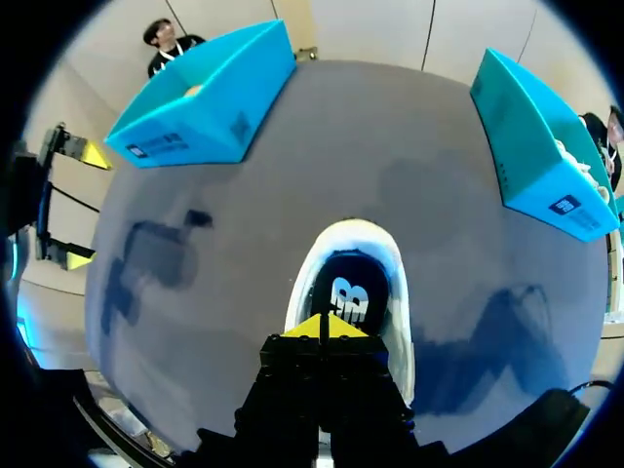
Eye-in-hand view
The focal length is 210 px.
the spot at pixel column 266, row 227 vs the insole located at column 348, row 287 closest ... insole located at column 348, row 287
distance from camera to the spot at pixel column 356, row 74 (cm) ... 31.9
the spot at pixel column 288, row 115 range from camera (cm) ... 30.0
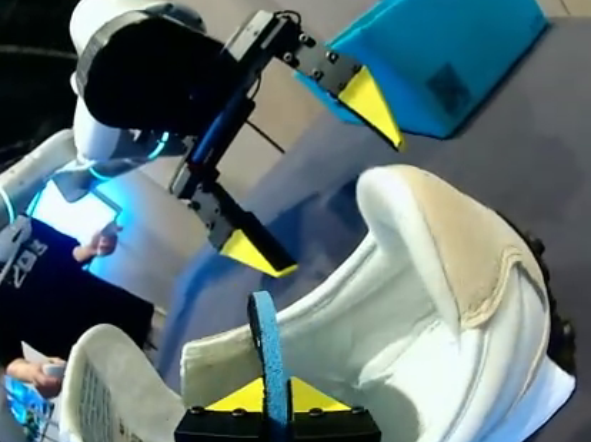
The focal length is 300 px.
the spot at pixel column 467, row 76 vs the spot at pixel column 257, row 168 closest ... spot at pixel column 467, row 76
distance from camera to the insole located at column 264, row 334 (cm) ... 10.4
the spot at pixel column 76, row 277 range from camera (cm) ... 79.1
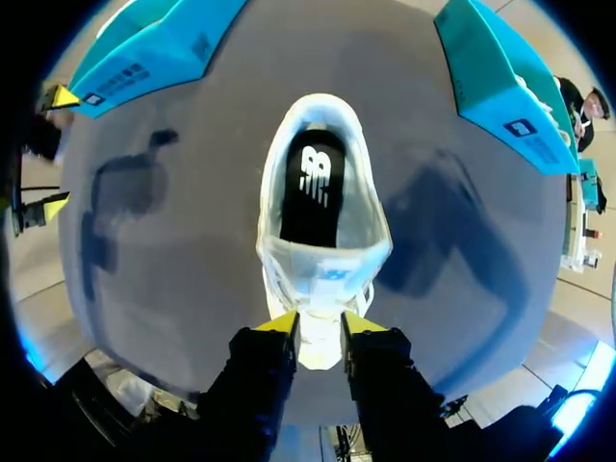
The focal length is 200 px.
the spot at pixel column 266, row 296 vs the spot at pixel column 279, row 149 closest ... spot at pixel column 279, row 149
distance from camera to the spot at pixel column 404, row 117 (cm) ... 22.9
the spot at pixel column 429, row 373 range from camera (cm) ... 29.6
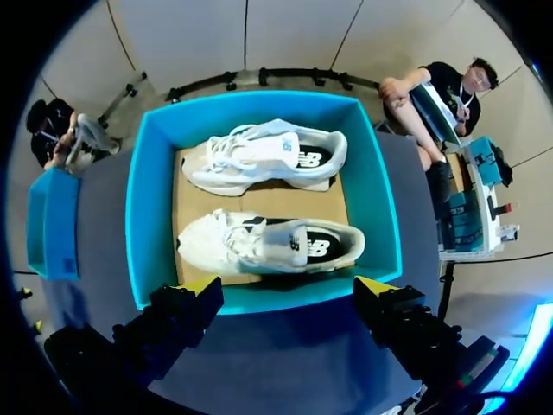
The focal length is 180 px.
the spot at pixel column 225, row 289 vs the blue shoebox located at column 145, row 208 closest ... blue shoebox located at column 145, row 208
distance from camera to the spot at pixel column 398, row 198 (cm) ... 40.3
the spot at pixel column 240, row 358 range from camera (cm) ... 27.8
